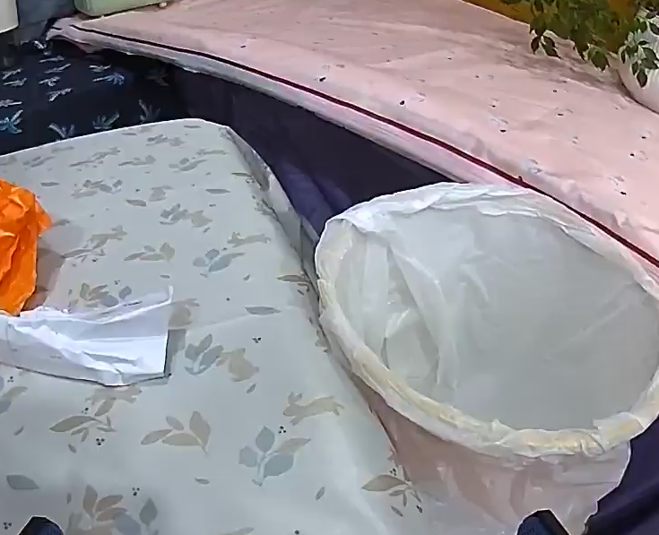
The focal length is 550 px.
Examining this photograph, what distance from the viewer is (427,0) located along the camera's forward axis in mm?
1090

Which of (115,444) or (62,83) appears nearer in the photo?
(115,444)

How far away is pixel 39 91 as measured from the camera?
793mm

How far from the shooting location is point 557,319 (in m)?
0.450

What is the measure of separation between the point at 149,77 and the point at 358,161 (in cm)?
39.4

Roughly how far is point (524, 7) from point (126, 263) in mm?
1020

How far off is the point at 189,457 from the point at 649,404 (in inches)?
9.88

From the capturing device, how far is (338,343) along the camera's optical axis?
0.986 feet

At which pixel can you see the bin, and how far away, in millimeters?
(503, 340), 493 millimeters

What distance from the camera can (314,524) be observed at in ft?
0.722

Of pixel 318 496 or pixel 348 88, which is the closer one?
pixel 318 496

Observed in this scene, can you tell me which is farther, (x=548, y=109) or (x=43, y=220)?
(x=548, y=109)

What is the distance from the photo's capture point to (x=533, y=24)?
0.671 meters

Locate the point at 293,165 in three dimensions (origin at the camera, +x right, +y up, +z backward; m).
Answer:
(-0.055, 0.162, -0.866)

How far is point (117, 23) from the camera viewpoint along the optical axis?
84.4 cm

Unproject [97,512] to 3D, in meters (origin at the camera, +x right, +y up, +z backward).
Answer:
(-0.106, -0.108, -0.218)

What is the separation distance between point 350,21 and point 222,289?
0.677 metres

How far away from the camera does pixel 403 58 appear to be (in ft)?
2.224
